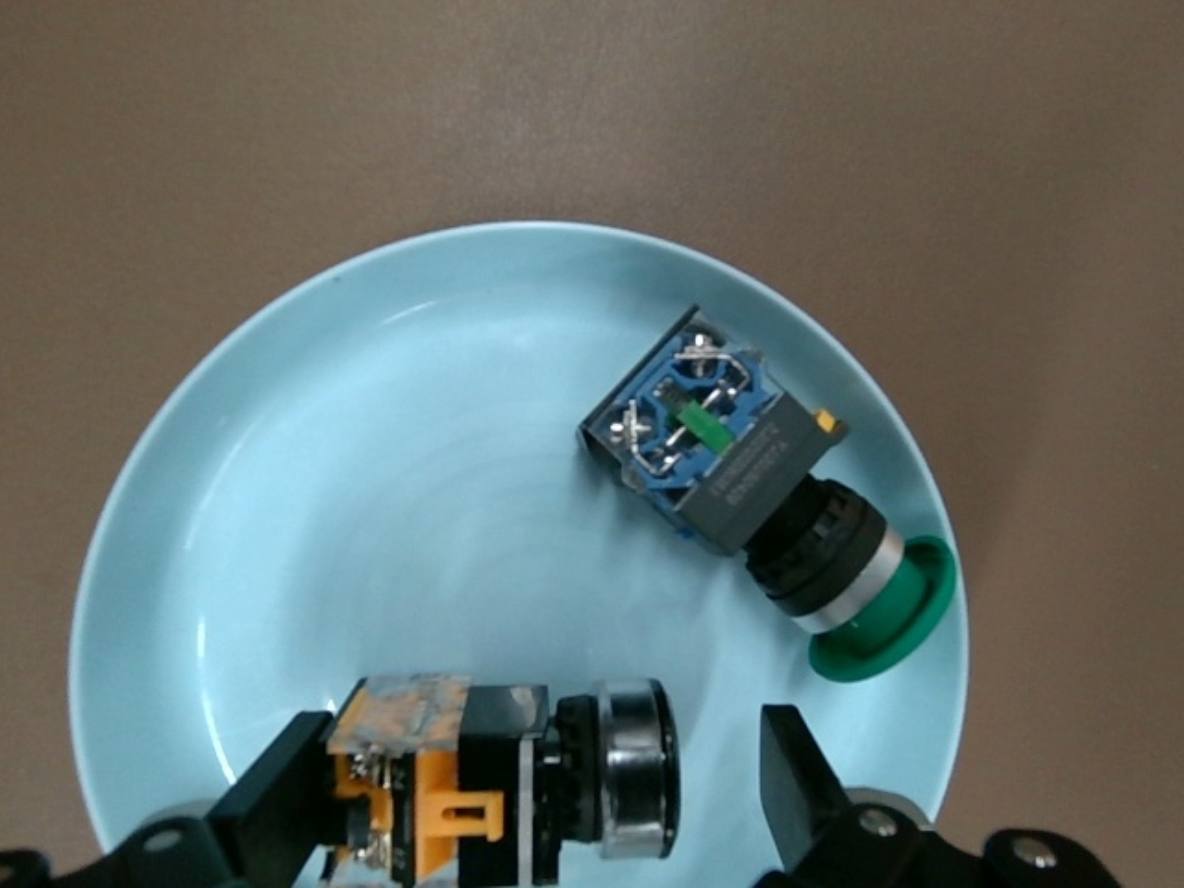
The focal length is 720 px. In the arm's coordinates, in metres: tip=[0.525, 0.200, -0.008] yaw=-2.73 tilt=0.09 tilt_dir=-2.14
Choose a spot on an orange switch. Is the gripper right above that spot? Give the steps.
Orange switch: pixel (491, 787)
Going straight down, the gripper lands at: (552, 723)
Error right in the image ~ -0.011 m
Error up in the image ~ 0.003 m
Image right, in the arm's axes = (cos(yaw), sin(yaw)) = (cos(-2.73), sin(-2.73)) = (-0.916, -0.400)
Image up, in the arm's axes = (-sin(yaw), cos(yaw)) = (0.400, -0.916)
Move = error right * image right + error up * image up = -0.011 * (-0.916, -0.400) + 0.003 * (0.400, -0.916) = (0.011, 0.002) m
Goal = tip + move = (0.525, 0.200) + (0.011, 0.002) = (0.536, 0.202) m
Length of the move = sqrt(0.011**2 + 0.002**2) = 0.011 m
Lined up (within 0.02 m)? 0.011 < 0.02, so yes
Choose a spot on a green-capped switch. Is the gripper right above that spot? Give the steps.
Green-capped switch: pixel (768, 489)
Going straight down, the gripper lands at: (552, 723)
Error right in the image ~ 0.043 m
Error up in the image ~ 0.056 m
Image right, in the arm's axes = (cos(yaw), sin(yaw)) = (cos(-2.73), sin(-2.73)) = (-0.916, -0.400)
Image up, in the arm's axes = (-sin(yaw), cos(yaw)) = (0.400, -0.916)
Move = error right * image right + error up * image up = 0.043 * (-0.916, -0.400) + 0.056 * (0.400, -0.916) = (-0.017, -0.068) m
Goal = tip + move = (0.525, 0.200) + (-0.017, -0.068) = (0.508, 0.132) m
Length of the move = sqrt((-0.017)**2 + (-0.068)**2) = 0.070 m
Lined up (within 0.02 m)? 0.070 >= 0.02, so no
